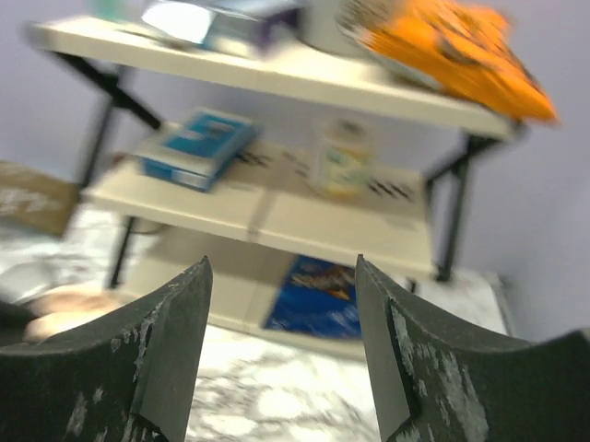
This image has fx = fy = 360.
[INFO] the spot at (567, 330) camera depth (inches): 23.1
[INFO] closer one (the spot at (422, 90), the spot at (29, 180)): spot at (422, 90)
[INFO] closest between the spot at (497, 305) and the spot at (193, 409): spot at (193, 409)
